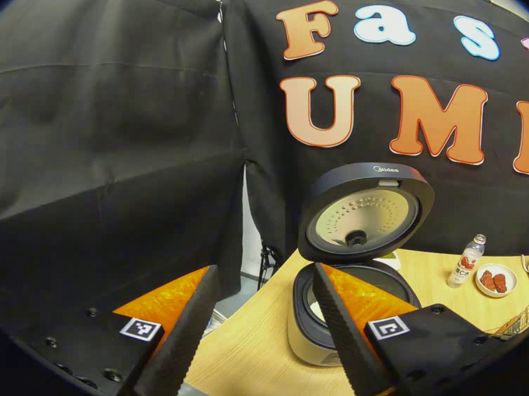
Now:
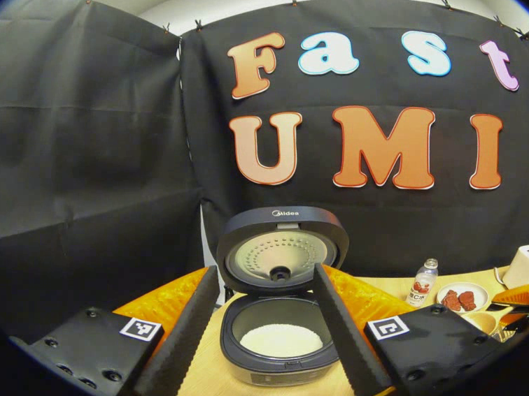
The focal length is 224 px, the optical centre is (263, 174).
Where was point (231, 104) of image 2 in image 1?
[281, 65]
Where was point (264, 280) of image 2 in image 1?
[337, 246]
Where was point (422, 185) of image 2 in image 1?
[473, 160]
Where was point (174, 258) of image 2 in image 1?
[214, 224]
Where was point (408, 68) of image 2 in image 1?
[462, 48]
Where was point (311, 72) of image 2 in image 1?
[368, 40]
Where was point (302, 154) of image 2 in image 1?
[358, 117]
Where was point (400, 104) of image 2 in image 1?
[456, 80]
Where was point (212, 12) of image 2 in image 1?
out of view
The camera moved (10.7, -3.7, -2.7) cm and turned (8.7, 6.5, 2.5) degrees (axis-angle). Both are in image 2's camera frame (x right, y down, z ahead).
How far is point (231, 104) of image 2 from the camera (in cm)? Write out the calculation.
Same point in image 1: (281, 65)
Lens distortion: too large to triangulate
Depth ≈ 99.0 cm
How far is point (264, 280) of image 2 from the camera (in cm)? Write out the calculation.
Same point in image 1: (337, 246)
Lens distortion: too large to triangulate
Depth ≈ 42.4 cm
